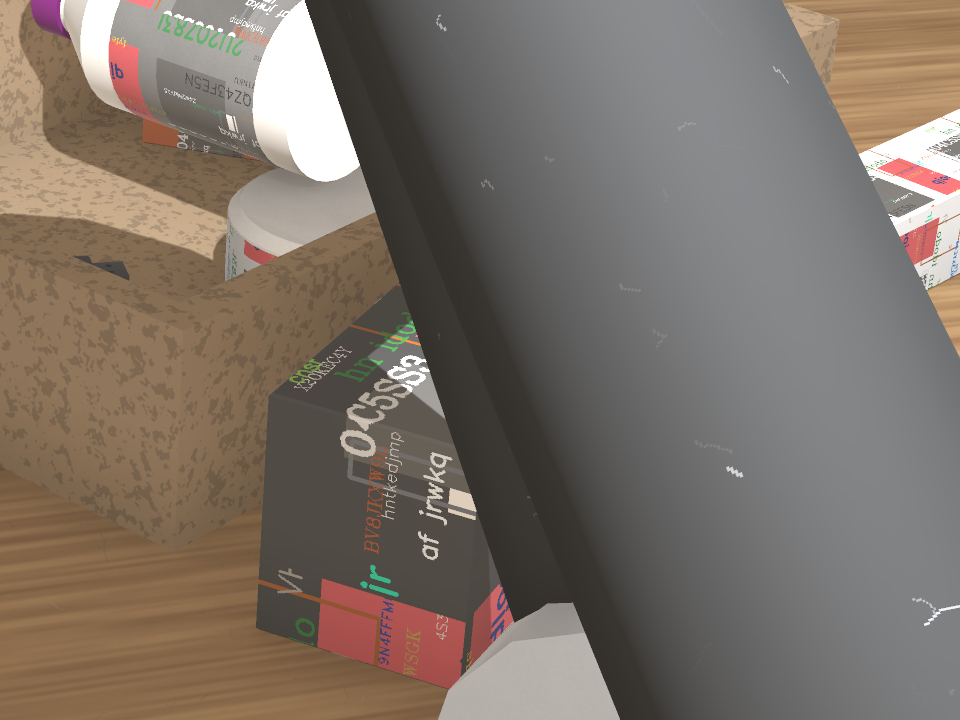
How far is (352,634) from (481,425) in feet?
0.778

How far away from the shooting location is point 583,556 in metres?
0.443

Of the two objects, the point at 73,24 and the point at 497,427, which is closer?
the point at 497,427

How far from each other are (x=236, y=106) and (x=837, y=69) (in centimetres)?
36.7

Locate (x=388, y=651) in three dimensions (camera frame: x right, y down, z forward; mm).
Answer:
(-26, 83, 810)

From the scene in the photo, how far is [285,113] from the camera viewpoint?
98.4cm

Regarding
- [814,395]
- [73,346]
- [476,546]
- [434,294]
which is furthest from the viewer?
[73,346]

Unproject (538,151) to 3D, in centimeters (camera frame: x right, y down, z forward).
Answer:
(0.9, -3.3, 45.7)

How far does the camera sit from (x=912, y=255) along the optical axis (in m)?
1.049

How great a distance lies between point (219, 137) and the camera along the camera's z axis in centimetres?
101.6

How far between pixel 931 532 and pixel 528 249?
8.1cm

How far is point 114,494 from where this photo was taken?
86.9 centimetres

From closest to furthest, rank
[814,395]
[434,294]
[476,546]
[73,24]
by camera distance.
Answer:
[814,395], [434,294], [476,546], [73,24]

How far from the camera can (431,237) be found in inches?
19.09

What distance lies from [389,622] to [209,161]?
1.158ft

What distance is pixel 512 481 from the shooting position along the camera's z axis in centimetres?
58.9

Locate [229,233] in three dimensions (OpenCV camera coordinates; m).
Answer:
(-0.087, -0.044, 0.996)

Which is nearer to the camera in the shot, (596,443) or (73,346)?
(596,443)

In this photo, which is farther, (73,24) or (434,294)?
(73,24)

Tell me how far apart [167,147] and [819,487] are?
73.0cm

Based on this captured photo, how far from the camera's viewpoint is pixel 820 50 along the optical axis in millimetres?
1102

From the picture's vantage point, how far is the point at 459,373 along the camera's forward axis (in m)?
0.585

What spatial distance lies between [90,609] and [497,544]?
0.254 meters
